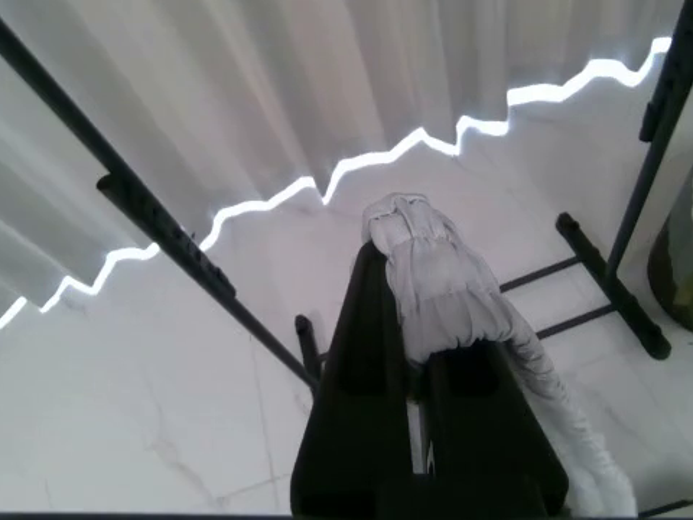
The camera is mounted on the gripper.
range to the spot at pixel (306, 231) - 1414 millimetres
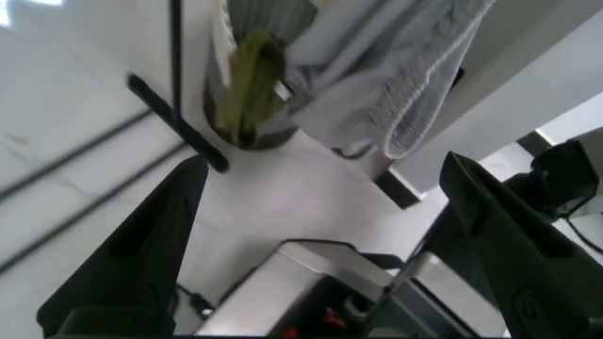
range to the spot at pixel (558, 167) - 412 millimetres
